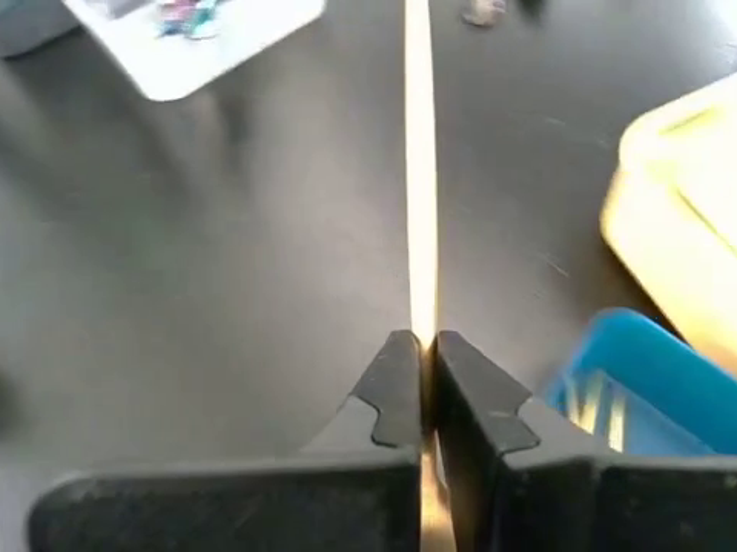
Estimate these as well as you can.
Operator: Is point (x=464, y=508) less than 200 millimeters away from where the picture was taken? Return a boolean.
Robot: true
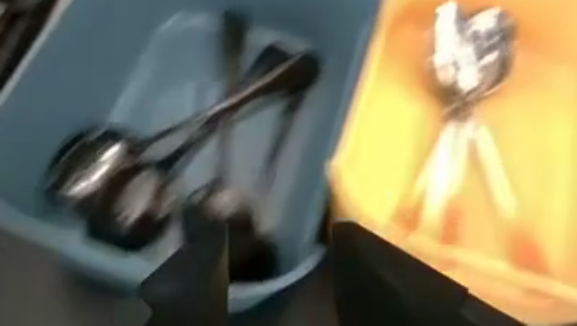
Operator: Is point (x=265, y=180) less than 700 millimeters away from where the picture was taken? Return a boolean.
Robot: true
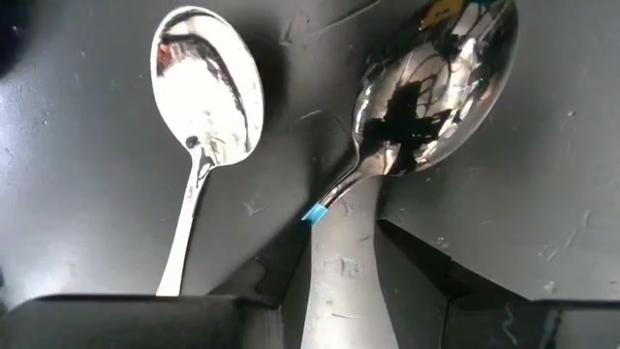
Operator: Is point (x=393, y=289) less than 140 millimeters away from where the picture was taken? Return a boolean.
Robot: true
